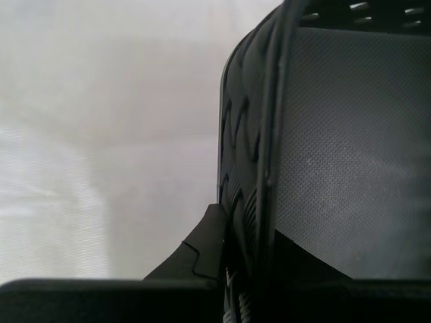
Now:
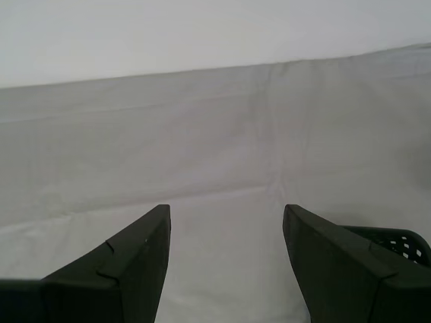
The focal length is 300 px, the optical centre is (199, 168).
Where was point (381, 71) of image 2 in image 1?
out of view
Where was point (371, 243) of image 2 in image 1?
on the gripper
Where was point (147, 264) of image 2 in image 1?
on the gripper
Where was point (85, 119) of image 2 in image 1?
out of view
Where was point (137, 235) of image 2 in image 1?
on the gripper
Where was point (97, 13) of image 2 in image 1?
out of view
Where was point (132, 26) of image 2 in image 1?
out of view
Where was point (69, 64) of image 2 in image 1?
out of view
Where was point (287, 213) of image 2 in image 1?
on the gripper
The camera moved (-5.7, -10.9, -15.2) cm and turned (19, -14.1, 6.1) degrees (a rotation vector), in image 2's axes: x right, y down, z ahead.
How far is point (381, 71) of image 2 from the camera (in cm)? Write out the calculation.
Same point in image 1: out of view, so can't triangulate
Depth ≈ 51.7 cm
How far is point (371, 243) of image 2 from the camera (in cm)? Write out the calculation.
Same point in image 1: it moves with the camera, so can't triangulate
Depth ≈ 7.3 cm
